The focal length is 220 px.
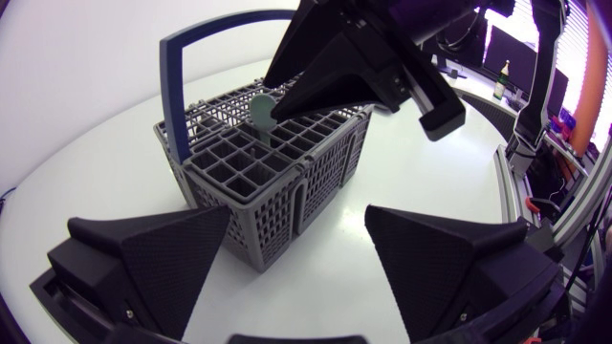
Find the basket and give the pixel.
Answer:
(286, 191)

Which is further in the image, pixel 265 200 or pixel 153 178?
pixel 153 178

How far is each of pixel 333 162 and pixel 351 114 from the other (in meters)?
0.05

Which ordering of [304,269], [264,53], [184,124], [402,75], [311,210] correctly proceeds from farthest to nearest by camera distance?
1. [264,53]
2. [311,210]
3. [304,269]
4. [184,124]
5. [402,75]

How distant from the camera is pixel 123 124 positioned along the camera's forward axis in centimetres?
40.7

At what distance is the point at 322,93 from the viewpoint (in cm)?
13.1

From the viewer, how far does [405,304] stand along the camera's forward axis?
6.3cm

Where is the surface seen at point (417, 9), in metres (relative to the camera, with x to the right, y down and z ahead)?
(0.066, -0.080, 0.085)

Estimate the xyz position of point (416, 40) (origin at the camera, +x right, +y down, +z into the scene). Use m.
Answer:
(0.069, -0.067, 0.099)

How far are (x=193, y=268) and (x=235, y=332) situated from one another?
14.2cm

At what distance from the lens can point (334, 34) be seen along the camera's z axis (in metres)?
0.14

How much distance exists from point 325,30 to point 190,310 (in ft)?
0.60

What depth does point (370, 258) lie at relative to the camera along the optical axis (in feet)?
0.70

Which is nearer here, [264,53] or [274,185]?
[274,185]

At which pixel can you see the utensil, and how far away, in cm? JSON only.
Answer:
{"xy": [260, 105], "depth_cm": 16.5}

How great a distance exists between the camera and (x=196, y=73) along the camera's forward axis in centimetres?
63.5

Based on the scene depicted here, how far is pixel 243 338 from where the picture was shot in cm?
13.9

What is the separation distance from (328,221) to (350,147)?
9.2 cm

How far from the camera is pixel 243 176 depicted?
0.14m
